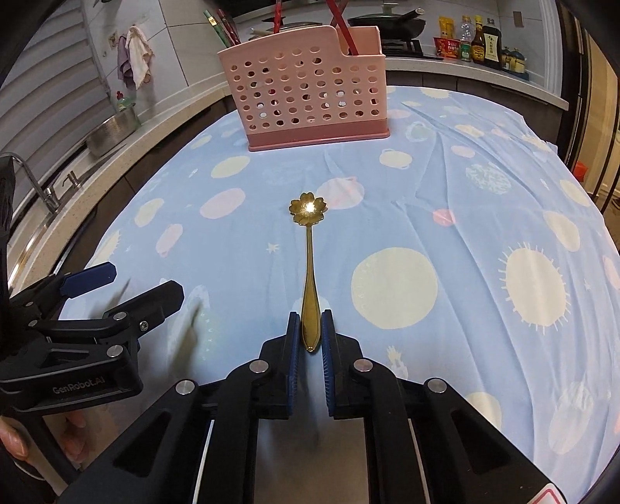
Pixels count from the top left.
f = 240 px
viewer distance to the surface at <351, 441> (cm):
8.5
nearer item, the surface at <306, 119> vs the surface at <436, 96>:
surface at <306, 119>
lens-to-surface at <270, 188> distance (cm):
21.7
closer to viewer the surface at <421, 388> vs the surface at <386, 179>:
surface at <421, 388>
